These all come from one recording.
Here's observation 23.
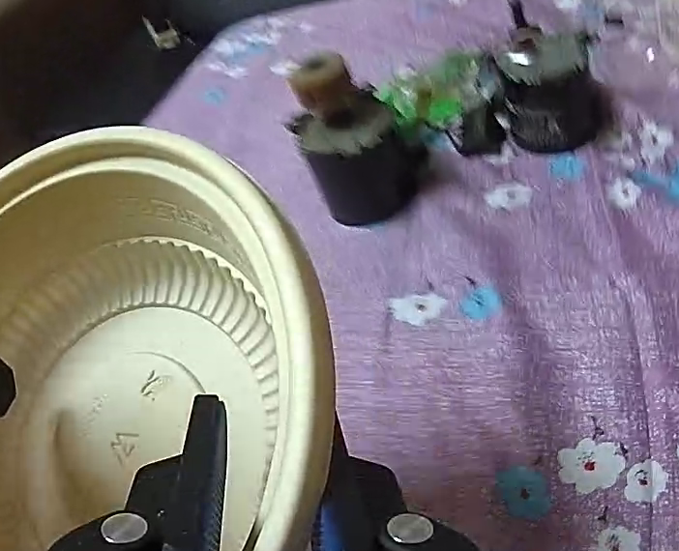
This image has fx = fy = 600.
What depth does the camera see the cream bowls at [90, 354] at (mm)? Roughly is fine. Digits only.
168
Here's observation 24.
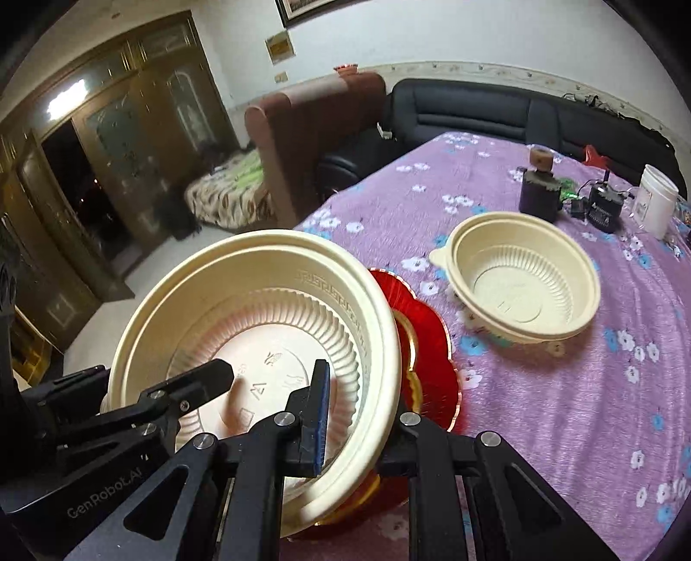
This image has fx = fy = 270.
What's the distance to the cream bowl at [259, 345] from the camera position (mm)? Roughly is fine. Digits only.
145
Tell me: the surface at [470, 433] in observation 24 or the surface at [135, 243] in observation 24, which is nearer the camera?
surface at [470, 433] in observation 24
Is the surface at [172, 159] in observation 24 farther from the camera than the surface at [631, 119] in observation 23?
Yes.
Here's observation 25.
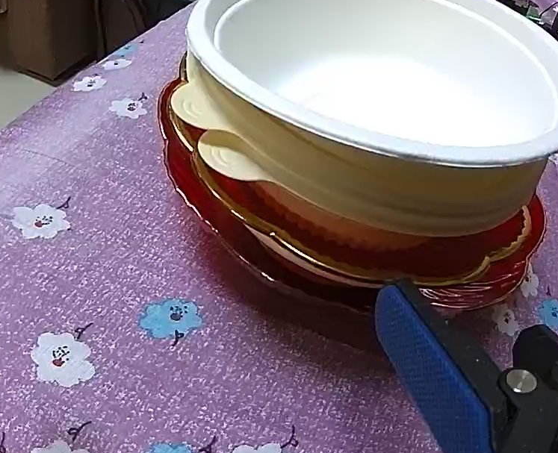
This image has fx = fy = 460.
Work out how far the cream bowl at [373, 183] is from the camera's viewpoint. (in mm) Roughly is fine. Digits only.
114
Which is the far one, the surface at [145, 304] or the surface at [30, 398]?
surface at [145, 304]
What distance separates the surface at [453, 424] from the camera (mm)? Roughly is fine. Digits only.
78
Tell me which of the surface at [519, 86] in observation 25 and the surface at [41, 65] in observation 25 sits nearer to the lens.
surface at [519, 86] in observation 25
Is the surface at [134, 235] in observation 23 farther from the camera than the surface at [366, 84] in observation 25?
No.
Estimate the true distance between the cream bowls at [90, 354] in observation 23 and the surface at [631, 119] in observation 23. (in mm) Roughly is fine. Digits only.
312
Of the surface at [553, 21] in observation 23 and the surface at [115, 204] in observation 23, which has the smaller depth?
surface at [115, 204] in observation 23
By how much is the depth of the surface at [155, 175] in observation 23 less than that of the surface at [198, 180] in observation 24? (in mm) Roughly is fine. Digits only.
2023
